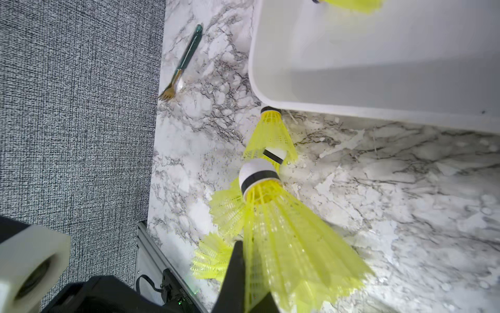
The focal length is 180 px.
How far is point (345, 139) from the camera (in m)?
0.180
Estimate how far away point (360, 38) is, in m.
0.172
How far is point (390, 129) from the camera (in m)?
0.156
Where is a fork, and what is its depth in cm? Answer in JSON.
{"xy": [167, 95], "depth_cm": 43.7}
